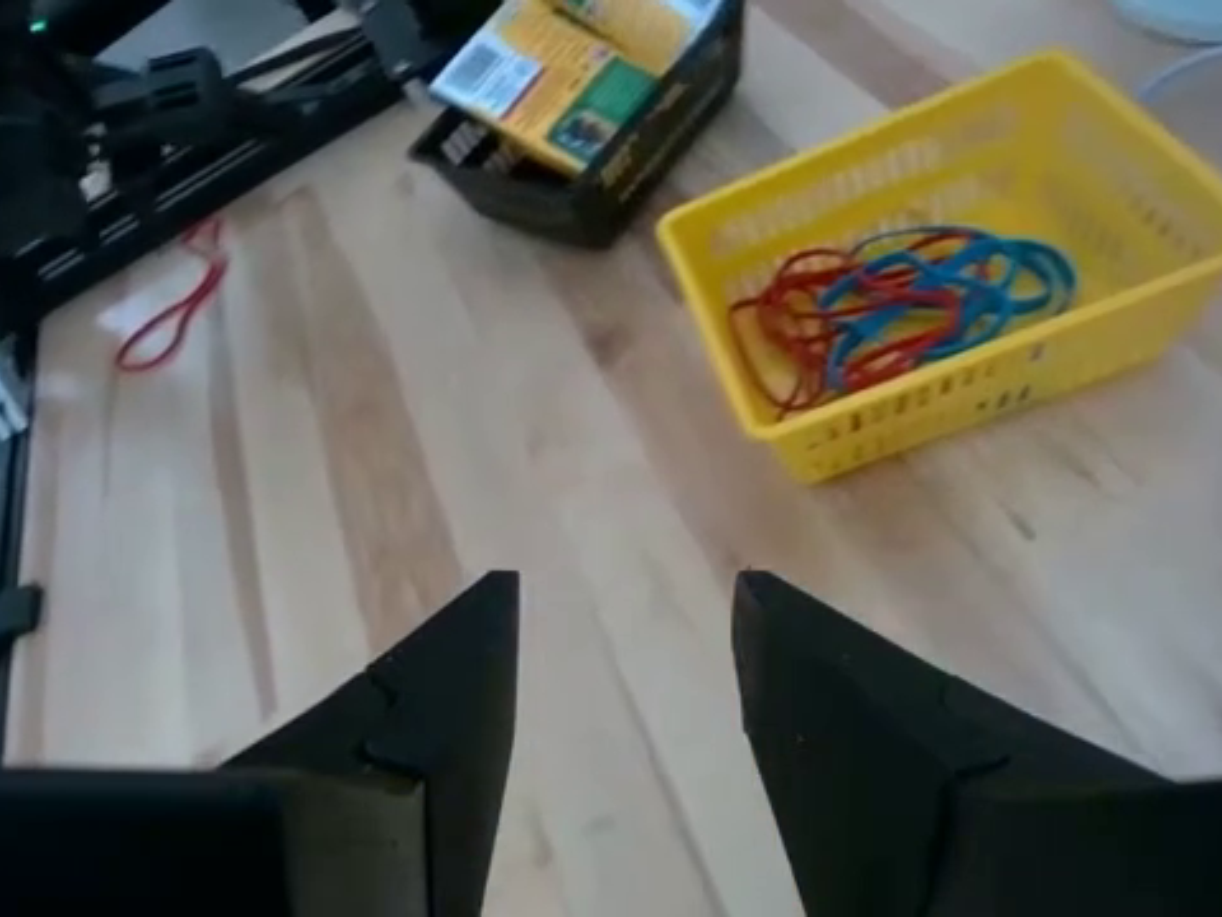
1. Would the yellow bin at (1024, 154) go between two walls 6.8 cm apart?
nope
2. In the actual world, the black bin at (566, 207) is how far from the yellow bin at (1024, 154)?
Taking depth into account, the black bin at (566, 207) and the yellow bin at (1024, 154) are 18.1 cm apart.
